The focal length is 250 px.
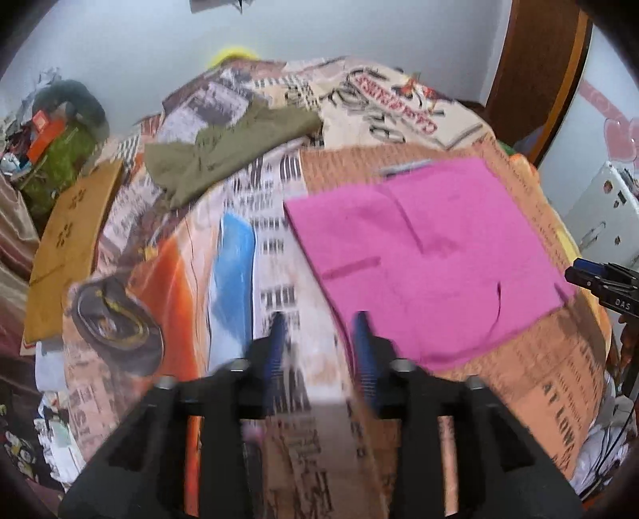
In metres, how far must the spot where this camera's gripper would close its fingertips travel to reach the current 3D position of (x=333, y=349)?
0.040

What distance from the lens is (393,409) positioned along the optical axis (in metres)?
0.066

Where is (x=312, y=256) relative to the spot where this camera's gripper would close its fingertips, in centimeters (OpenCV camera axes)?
(-0.6, -3.5, 6.1)

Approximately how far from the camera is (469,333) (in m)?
0.152

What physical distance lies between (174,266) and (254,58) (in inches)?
55.10

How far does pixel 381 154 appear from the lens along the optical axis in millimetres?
360

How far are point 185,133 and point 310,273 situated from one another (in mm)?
484

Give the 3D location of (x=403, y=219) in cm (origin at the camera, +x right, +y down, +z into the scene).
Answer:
(7.9, -3.5, 22.3)

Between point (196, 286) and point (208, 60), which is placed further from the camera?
point (208, 60)

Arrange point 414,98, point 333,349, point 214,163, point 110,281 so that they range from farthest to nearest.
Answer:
point 414,98 > point 214,163 > point 110,281 > point 333,349

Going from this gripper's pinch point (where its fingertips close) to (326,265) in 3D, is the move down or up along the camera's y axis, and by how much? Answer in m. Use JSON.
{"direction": "up", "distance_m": 0.029}

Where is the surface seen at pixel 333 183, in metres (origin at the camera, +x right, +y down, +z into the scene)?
(0.017, -0.097, 0.318)

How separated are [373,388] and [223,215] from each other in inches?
10.18

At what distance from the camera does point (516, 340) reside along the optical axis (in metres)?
0.145

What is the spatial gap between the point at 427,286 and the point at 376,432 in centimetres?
11.8

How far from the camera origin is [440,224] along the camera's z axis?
242 mm

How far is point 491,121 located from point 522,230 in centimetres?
223.4

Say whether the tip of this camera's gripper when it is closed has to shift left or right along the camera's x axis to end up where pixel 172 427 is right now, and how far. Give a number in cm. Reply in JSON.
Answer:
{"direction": "left", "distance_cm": 4.3}

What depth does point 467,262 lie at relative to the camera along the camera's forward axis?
20.9 cm

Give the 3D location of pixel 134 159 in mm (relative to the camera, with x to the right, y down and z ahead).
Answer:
(-614, -320, 589)

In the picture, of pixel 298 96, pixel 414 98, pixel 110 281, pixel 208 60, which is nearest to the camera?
pixel 110 281

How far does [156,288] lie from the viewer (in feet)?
0.763

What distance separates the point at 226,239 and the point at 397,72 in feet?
2.013

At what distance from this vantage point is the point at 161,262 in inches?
9.52

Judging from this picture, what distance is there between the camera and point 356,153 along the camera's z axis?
1.187ft

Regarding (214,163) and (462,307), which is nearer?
(462,307)

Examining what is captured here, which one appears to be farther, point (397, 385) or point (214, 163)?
point (214, 163)
